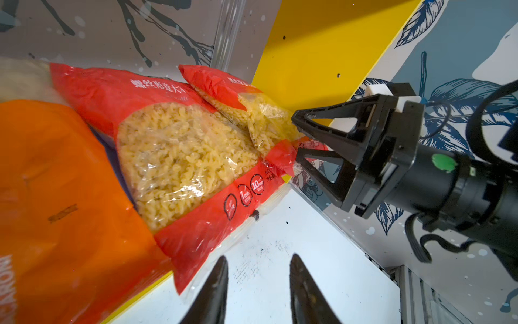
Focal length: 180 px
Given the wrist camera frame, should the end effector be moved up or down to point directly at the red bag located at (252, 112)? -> up
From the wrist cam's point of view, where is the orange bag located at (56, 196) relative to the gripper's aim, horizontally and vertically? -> 0.123 m left and 0.018 m up
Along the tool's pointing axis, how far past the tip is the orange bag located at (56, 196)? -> ~0.030 m
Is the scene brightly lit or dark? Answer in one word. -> Bright
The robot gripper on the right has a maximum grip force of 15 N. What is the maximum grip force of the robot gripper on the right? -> The gripper's maximum grip force is 15 N.
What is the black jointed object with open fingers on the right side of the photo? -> It is a robot gripper.
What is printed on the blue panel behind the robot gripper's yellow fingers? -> The gripper's fingers are black, not yellow.
